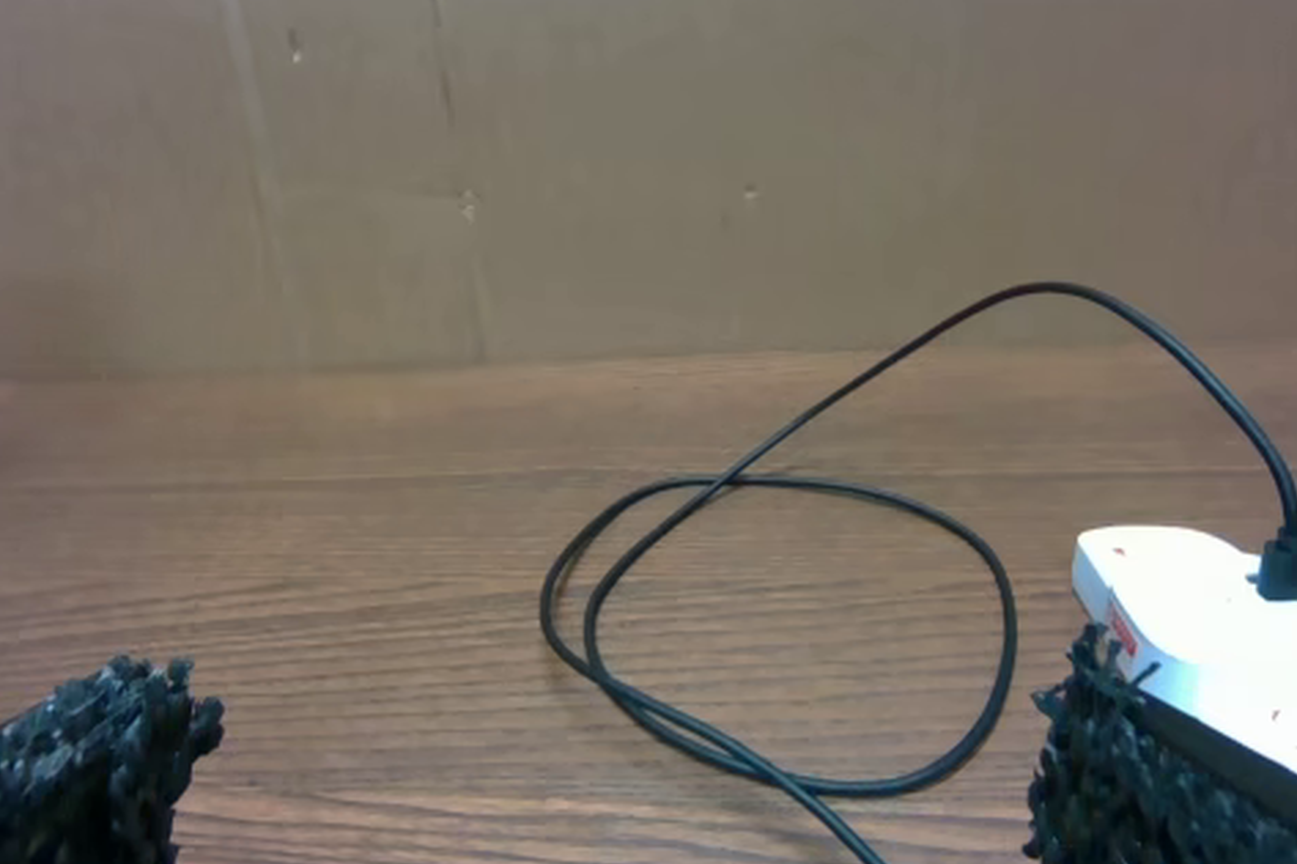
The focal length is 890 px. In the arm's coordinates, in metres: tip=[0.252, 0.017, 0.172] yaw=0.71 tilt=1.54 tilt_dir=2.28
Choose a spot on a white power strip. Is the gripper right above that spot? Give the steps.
White power strip: pixel (1257, 659)
Where the gripper would land: below the picture
Offset right in the picture ≈ 0.182 m
Offset up in the picture ≈ 0.136 m
Picture right, in the arm's axes = (cos(yaw), sin(yaw)) = (cos(0.71), sin(0.71)) = (0.758, 0.652)
Picture up, in the arm's axes = (-sin(yaw), cos(yaw)) = (-0.652, 0.758)
Move = offset right * picture right + offset up * picture up = 0.182 * (0.758, 0.652) + 0.136 * (-0.652, 0.758) = (0.049, 0.222) m
New position = tip + move = (0.252, 0.017) + (0.049, 0.222) = (0.301, 0.239) m
Length of the move = sqrt(0.049^2 + 0.222^2) = 0.227 m
Lined up (within 0.02 m)? 0.227 >= 0.02, so no
